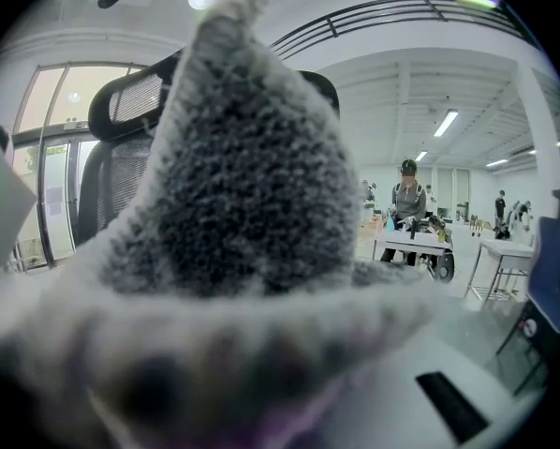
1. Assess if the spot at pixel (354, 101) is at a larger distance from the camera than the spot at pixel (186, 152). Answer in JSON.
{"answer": true}
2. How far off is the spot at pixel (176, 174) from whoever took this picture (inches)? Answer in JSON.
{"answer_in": 2}
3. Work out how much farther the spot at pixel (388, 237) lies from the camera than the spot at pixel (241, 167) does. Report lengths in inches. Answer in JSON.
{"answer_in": 41}
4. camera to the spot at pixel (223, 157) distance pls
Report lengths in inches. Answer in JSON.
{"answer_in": 2}
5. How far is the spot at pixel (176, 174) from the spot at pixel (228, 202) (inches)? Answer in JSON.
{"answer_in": 1}
